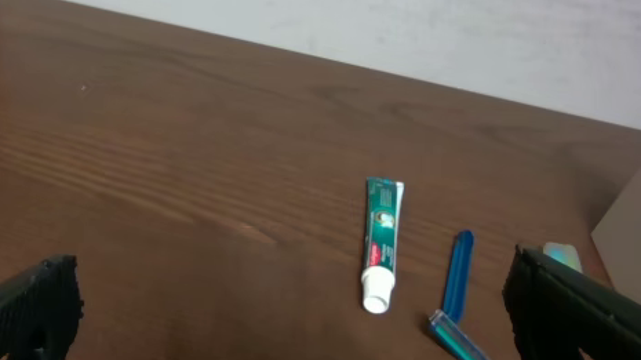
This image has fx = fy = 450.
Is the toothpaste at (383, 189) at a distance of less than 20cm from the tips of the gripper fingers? nope
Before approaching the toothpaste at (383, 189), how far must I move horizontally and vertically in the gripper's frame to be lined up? right: 8.2cm, down: 14.5cm
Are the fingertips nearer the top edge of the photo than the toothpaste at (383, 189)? nope
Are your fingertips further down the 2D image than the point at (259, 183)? yep
